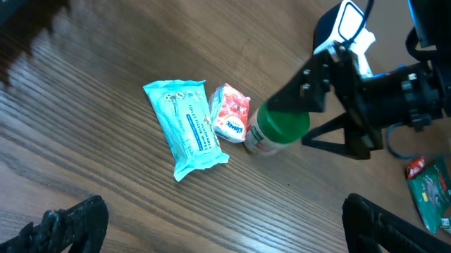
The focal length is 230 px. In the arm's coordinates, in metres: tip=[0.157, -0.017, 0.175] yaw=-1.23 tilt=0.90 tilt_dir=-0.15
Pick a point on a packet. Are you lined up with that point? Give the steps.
Packet: pixel (229, 102)
Spot straight below the gripper: (134, 201)
Gap right in the picture ≈ 0.103 m
Gap up in the picture ≈ 0.131 m
Picture right, in the arm's axes = (cos(yaw), sin(yaw)) = (cos(-1.23), sin(-1.23)) = (0.334, -0.942)
Picture up, in the arm's axes = (-sin(yaw), cos(yaw)) = (0.942, 0.334)
Move = gap right * picture right + gap up * picture up = 0.103 * (0.334, -0.942) + 0.131 * (0.942, 0.334) = (0.158, -0.053) m
Goal = tip + move = (0.157, -0.017) + (0.158, -0.053) = (0.315, -0.070) m
Length of the move = sqrt(0.158^2 + (-0.053)^2) = 0.167 m
Lined up (within 0.02 m)? 0.167 >= 0.02, so no
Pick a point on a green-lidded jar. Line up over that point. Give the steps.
Green-lidded jar: pixel (276, 128)
Spot straight below the gripper: (134, 201)
Gap right in the picture ≈ 0.143 m
Gap up in the picture ≈ 0.088 m
Picture right, in the arm's axes = (cos(yaw), sin(yaw)) = (cos(-1.23), sin(-1.23)) = (0.334, -0.942)
Picture up, in the arm's axes = (-sin(yaw), cos(yaw)) = (0.942, 0.334)
Move = gap right * picture right + gap up * picture up = 0.143 * (0.334, -0.942) + 0.088 * (0.942, 0.334) = (0.131, -0.105) m
Goal = tip + move = (0.157, -0.017) + (0.131, -0.105) = (0.288, -0.122) m
Length of the move = sqrt(0.131^2 + (-0.105)^2) = 0.168 m
Lined up to begin with (within 0.02 m)? 0.168 >= 0.02, so no
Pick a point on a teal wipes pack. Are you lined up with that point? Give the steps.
Teal wipes pack: pixel (177, 97)
Spot straight below the gripper: (134, 201)
Gap right in the picture ≈ 0.030 m
Gap up in the picture ≈ 0.124 m
Picture right, in the arm's axes = (cos(yaw), sin(yaw)) = (cos(-1.23), sin(-1.23)) = (0.334, -0.942)
Picture up, in the arm's axes = (-sin(yaw), cos(yaw)) = (0.942, 0.334)
Move = gap right * picture right + gap up * picture up = 0.030 * (0.334, -0.942) + 0.124 * (0.942, 0.334) = (0.127, 0.013) m
Goal = tip + move = (0.157, -0.017) + (0.127, 0.013) = (0.284, -0.004) m
Length of the move = sqrt(0.127^2 + 0.013^2) = 0.128 m
Lined up (within 0.02 m)? 0.128 >= 0.02, so no
